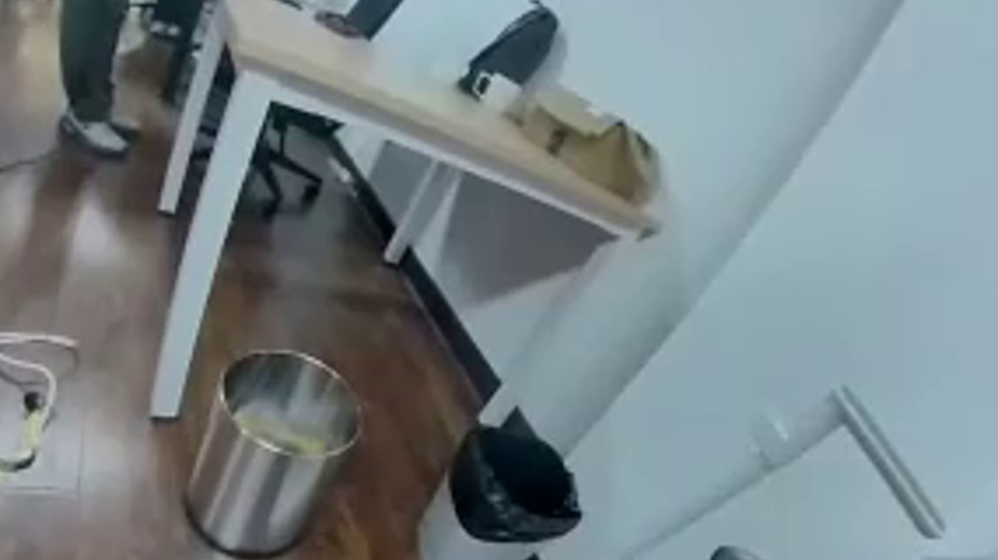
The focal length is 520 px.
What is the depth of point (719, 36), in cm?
111.8
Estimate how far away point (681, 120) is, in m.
1.200
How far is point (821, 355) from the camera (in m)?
0.701
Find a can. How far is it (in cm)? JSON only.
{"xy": [267, 449], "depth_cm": 74.0}
